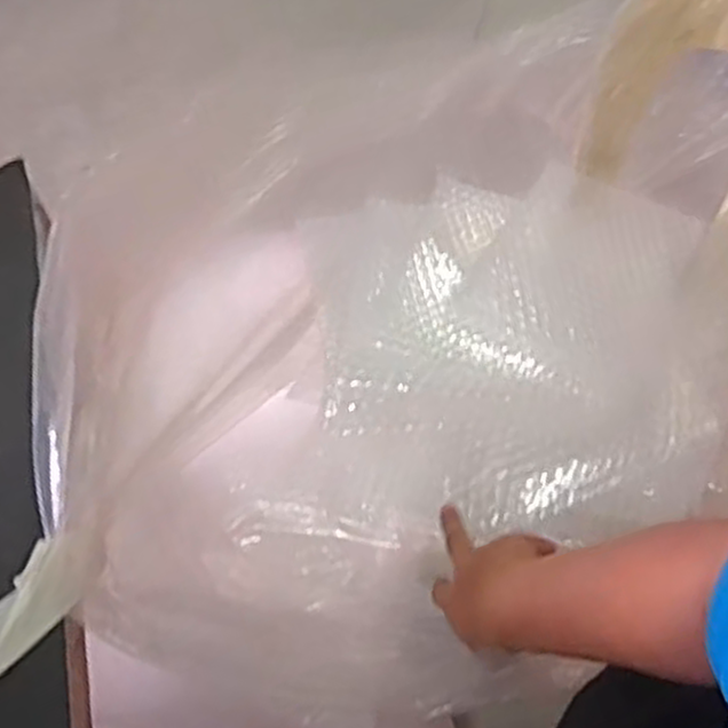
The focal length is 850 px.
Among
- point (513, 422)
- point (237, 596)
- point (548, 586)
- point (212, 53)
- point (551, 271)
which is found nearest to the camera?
point (548, 586)

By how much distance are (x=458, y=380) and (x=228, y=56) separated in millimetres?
1755

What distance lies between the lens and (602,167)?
2.809ft

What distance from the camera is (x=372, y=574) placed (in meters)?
0.771

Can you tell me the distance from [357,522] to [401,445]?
79 millimetres

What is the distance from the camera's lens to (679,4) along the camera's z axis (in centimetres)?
70.4

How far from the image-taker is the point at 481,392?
675 millimetres

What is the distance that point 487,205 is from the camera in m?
0.831

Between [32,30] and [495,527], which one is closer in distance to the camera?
[495,527]

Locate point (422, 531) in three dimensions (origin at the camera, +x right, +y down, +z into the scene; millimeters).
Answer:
(56, 151, 775)

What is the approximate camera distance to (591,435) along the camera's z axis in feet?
2.172

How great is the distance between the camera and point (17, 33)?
2.331 meters

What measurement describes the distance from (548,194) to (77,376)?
47.0cm

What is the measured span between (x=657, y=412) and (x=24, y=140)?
5.607 ft

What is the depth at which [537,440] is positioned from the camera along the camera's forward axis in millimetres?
674

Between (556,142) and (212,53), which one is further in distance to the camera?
(212,53)

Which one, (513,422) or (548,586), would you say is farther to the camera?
(513,422)

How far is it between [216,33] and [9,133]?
59.2cm

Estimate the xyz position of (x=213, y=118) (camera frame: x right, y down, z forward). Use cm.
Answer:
(-33.6, -56.6, 202.5)

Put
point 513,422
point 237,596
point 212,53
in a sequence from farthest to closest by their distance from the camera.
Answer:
point 212,53, point 237,596, point 513,422

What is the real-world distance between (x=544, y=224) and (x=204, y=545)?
17.09 inches

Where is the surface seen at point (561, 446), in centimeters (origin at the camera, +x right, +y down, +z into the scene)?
(15.9, 6.6, 67.0)

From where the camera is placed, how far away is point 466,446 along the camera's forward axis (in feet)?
2.255
